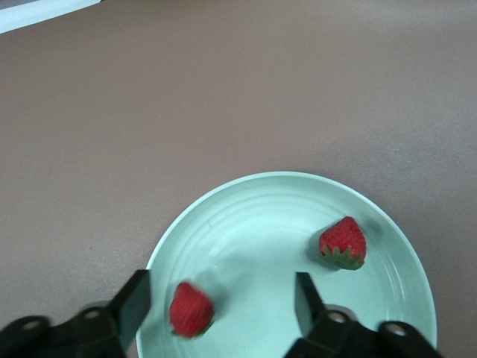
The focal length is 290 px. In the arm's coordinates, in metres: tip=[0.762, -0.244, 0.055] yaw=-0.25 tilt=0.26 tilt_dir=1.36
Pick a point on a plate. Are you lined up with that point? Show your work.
Plate: pixel (241, 242)
Spot straight below the gripper: (228, 277)
Offset right in the picture: about 0.010 m
Offset up in the picture: about 0.025 m
Picture right, in the arm's axes = (cos(yaw), sin(yaw)) = (cos(-0.25), sin(-0.25)) = (0.969, -0.247)
Picture up, in the arm's axes = (-sin(yaw), cos(yaw)) = (0.247, 0.969)
Move = offset right * picture right + offset up * picture up = 0.010 * (0.969, -0.247) + 0.025 * (0.247, 0.969) = (0.016, 0.022) m
New position = tip + move = (0.762, -0.244) + (0.016, 0.022) = (0.778, -0.222) m
Length of the move = sqrt(0.016^2 + 0.022^2) = 0.027 m
Lined up (within 0.02 m)? 0.027 >= 0.02, so no
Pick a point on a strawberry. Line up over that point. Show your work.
Strawberry: pixel (341, 244)
Spot straight below the gripper: (228, 277)
Offset right in the picture: about 0.077 m
Offset up in the picture: about 0.024 m
Picture right, in the arm's axes = (cos(yaw), sin(yaw)) = (cos(-0.25), sin(-0.25)) = (0.969, -0.247)
Picture up, in the arm's axes = (-sin(yaw), cos(yaw)) = (0.247, 0.969)
Move = offset right * picture right + offset up * picture up = 0.077 * (0.969, -0.247) + 0.024 * (0.247, 0.969) = (0.081, 0.004) m
New position = tip + move = (0.762, -0.244) + (0.081, 0.004) = (0.843, -0.240) m
Length of the move = sqrt(0.081^2 + 0.004^2) = 0.081 m
Lined up to begin with (within 0.02 m)? 0.081 >= 0.02, so no
